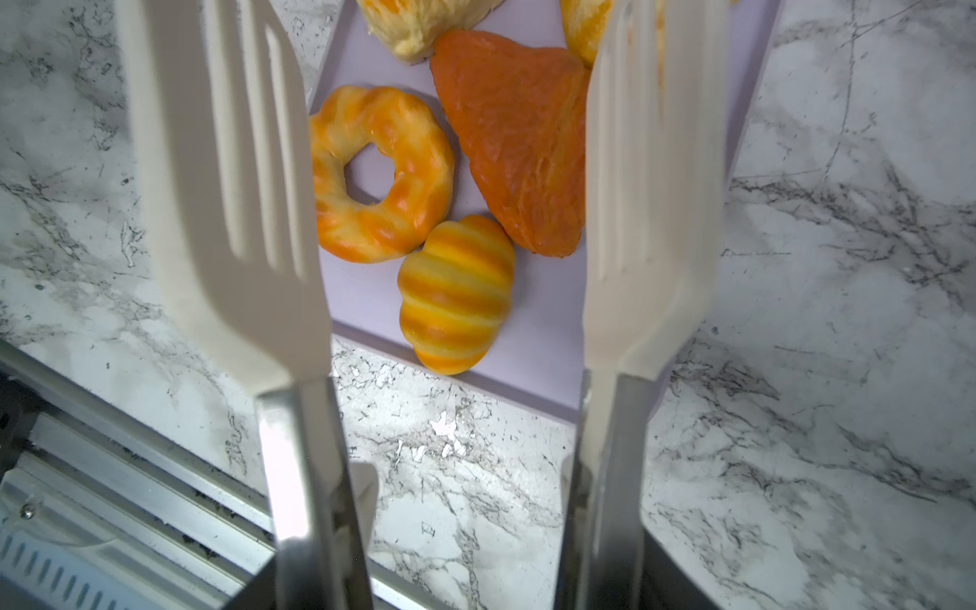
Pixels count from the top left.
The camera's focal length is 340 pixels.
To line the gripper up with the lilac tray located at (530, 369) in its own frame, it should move 3.9 centimetres to the right and 5.5 centimetres down.
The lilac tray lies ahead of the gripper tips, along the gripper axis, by 11.7 centimetres.
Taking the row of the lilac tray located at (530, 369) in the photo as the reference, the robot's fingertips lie below it.
